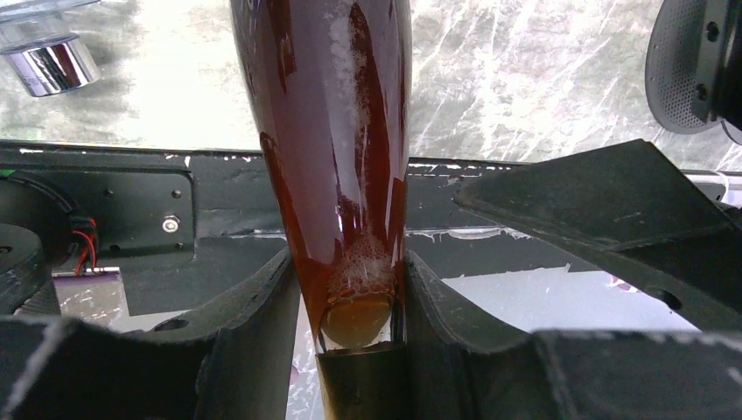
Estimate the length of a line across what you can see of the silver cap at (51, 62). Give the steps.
Physical span ≈ 2.2 cm
Edge pixels: (48, 45), (58, 92)
Span in the image = √((58 − 48)² + (92 − 45)²) = 48 px
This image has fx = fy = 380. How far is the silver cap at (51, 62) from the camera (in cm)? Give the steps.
Distance from the camera = focal length × physical span / span in the image = 380 × 2.2 / 48 = 17.4 cm
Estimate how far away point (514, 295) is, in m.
0.422
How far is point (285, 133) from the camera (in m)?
0.121
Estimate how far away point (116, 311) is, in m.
0.280
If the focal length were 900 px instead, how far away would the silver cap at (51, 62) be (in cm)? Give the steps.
Distance from the camera = focal length × physical span / span in the image = 900 × 2.2 / 48 = 41.3 cm
